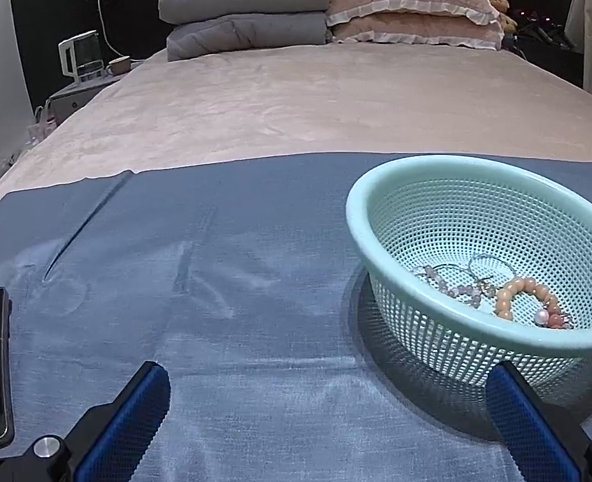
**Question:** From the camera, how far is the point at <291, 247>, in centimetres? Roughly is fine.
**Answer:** 33 centimetres

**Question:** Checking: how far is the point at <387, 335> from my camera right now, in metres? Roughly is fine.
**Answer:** 0.25 metres

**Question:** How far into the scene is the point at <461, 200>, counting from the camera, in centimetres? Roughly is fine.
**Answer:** 30 centimetres

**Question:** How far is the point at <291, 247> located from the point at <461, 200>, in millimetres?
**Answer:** 147 millimetres

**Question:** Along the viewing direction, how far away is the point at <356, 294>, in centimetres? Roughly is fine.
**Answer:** 28 centimetres

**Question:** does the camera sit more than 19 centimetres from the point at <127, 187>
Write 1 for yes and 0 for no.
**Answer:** 1

